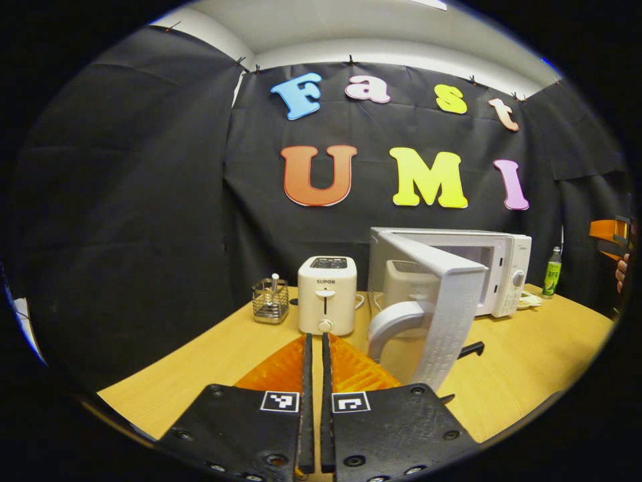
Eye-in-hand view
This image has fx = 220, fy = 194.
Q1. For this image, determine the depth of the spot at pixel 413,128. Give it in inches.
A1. I'd say 29.6 inches.

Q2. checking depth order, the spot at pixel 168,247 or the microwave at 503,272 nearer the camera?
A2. The microwave at 503,272, by the look of it.

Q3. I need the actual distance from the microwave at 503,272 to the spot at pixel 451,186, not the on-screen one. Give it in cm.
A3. 52.4 centimeters or so.

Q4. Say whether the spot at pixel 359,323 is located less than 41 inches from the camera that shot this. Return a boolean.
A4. True

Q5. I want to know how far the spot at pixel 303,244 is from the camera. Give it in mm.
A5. 794 millimeters.

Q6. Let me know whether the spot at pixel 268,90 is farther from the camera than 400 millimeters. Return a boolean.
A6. True

